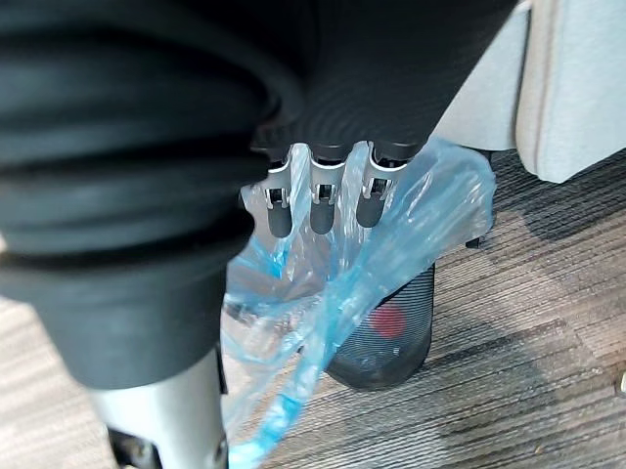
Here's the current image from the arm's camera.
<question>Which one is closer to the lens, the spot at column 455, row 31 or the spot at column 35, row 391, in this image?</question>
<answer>spot at column 455, row 31</answer>
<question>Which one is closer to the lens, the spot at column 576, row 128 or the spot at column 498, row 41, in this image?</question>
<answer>spot at column 498, row 41</answer>
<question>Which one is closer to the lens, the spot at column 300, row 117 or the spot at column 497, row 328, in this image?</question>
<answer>spot at column 300, row 117</answer>
